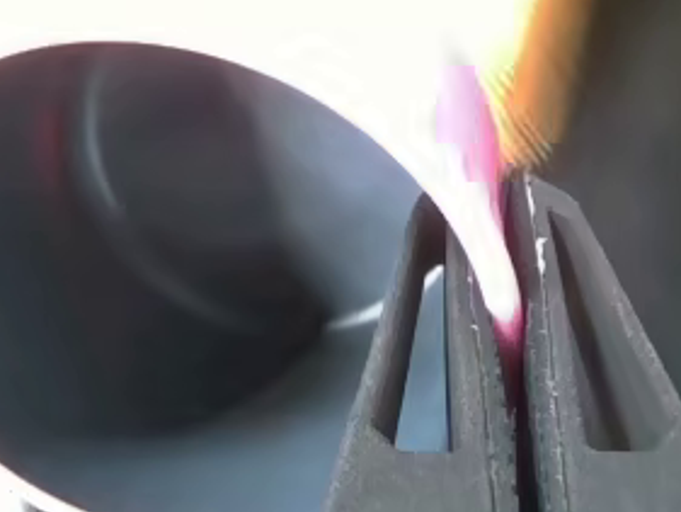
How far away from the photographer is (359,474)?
65 mm

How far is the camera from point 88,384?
117 millimetres

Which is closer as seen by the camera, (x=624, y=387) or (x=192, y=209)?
(x=624, y=387)

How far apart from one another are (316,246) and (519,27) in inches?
5.13

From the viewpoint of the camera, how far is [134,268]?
12.8cm

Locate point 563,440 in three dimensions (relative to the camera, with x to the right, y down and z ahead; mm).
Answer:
(20, 16, 67)

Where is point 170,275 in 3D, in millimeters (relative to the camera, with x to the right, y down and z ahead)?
(-27, 3, 130)

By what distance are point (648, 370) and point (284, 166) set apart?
0.222 feet

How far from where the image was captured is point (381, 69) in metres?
0.08

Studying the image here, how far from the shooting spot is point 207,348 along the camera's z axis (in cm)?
12.9

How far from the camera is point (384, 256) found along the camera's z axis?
124 mm

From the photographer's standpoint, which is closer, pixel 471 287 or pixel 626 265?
pixel 471 287

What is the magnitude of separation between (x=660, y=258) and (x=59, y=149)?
207mm

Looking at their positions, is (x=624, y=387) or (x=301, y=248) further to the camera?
(x=301, y=248)

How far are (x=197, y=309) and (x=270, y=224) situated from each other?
1.8cm

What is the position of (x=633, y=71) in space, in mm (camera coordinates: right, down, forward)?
(105, -66, 271)

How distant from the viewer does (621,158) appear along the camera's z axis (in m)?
0.27

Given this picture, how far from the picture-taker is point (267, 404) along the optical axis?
123 millimetres

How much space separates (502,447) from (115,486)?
61mm

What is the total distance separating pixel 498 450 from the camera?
68 mm

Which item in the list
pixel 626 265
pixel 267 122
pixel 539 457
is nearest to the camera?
pixel 539 457

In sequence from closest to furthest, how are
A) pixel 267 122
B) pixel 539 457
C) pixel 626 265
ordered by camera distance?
pixel 539 457 → pixel 267 122 → pixel 626 265

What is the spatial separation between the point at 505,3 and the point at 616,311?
0.23 meters
